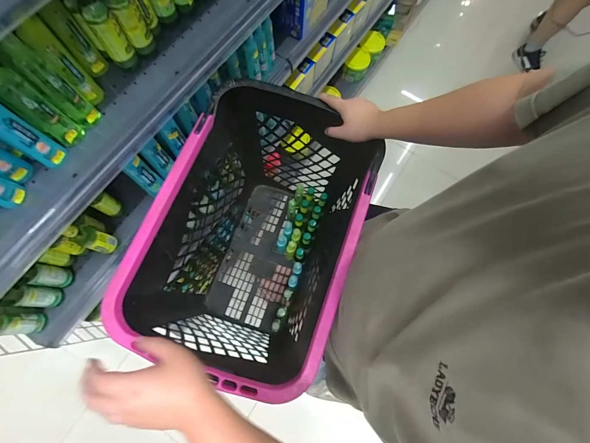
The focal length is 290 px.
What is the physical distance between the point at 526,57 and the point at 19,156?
2.359 m

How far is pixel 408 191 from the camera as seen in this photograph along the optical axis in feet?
3.413

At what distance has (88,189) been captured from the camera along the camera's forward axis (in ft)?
1.661

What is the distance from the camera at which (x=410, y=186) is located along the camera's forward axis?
3.371 ft

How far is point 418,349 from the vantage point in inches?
9.53

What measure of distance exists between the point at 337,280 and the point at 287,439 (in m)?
1.139

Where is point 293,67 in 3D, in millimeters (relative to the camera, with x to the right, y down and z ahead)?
(-6, -446, 850)

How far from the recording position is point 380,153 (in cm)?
58.7

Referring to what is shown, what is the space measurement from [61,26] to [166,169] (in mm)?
289

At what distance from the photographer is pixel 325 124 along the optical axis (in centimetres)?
66.8

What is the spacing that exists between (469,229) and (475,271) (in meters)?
0.042

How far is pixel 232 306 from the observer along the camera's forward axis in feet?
3.000

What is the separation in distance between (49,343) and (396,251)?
71.7 centimetres

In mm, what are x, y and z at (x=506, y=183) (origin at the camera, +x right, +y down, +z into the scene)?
(181, -33, 250)

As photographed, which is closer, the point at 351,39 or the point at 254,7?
the point at 254,7

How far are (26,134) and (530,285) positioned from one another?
569 millimetres

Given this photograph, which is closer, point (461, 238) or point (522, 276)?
point (522, 276)

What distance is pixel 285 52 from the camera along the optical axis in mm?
815

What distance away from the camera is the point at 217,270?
939mm

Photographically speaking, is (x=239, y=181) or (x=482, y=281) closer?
(x=482, y=281)

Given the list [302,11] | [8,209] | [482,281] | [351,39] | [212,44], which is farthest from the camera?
[351,39]

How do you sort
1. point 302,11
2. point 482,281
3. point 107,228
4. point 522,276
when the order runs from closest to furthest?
point 522,276, point 482,281, point 107,228, point 302,11

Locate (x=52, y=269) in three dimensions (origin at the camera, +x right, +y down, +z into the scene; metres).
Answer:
(-0.481, 0.095, 0.582)
